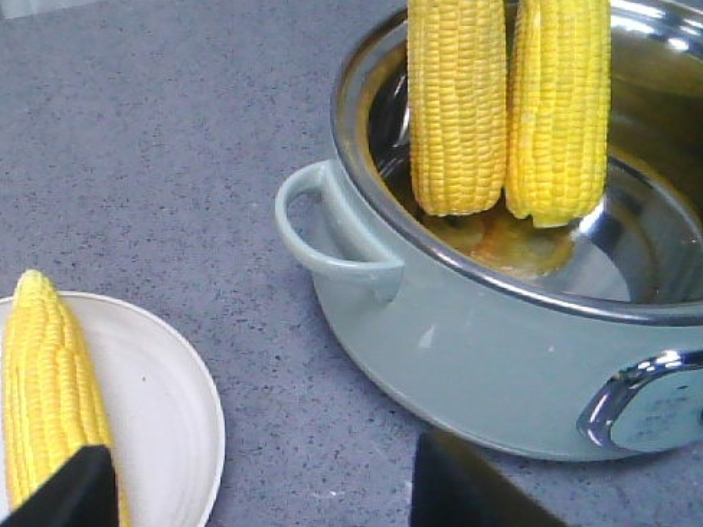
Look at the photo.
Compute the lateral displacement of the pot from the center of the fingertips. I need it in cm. 12.6 centimetres right
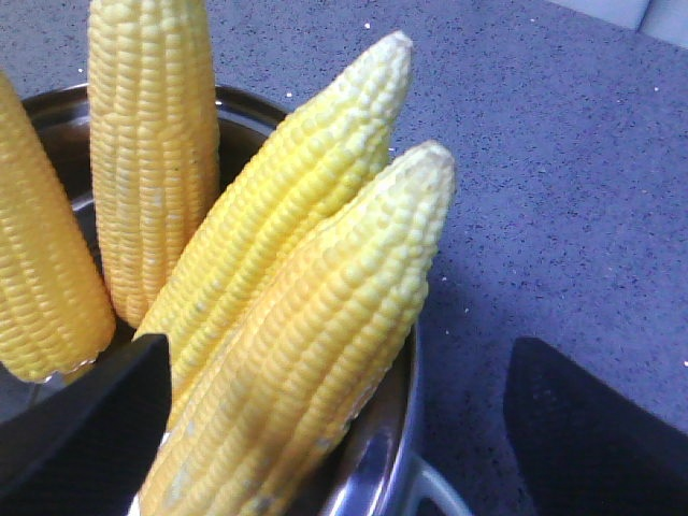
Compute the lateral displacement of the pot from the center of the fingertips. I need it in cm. 0.8 centimetres right
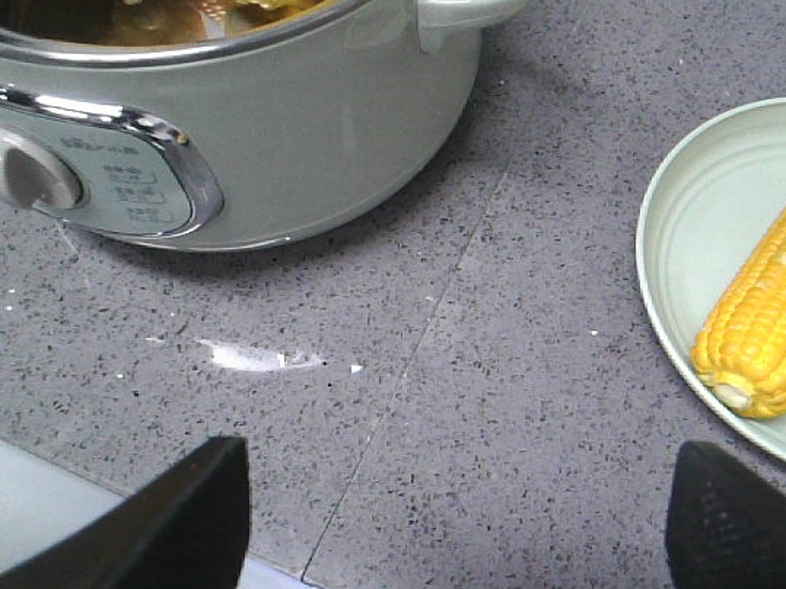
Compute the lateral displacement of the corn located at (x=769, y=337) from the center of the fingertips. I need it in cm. 11.7 centimetres right
